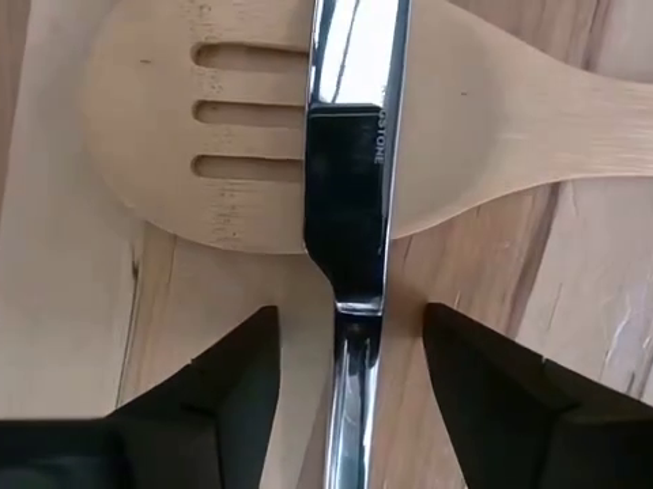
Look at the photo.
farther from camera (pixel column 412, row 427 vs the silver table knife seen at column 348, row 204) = Pixel column 412, row 427
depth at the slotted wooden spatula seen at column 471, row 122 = 3.5 inches
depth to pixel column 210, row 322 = 4.0 inches
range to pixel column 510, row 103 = 3.6 inches
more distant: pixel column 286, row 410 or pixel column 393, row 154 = Pixel column 286, row 410
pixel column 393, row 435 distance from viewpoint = 4.3 inches
